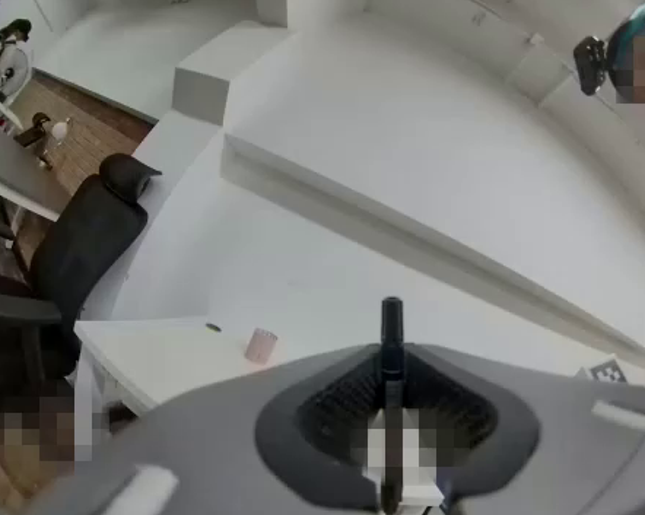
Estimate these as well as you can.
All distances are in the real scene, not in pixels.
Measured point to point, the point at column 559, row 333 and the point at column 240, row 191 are 1.961 metres apart.
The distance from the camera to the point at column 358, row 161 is 0.879 metres.
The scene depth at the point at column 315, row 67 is 1.029 metres.
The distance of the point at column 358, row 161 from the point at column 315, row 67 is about 0.718 metres.
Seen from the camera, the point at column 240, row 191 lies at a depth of 1.055 metres.
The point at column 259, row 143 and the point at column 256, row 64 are 0.389 metres apart.
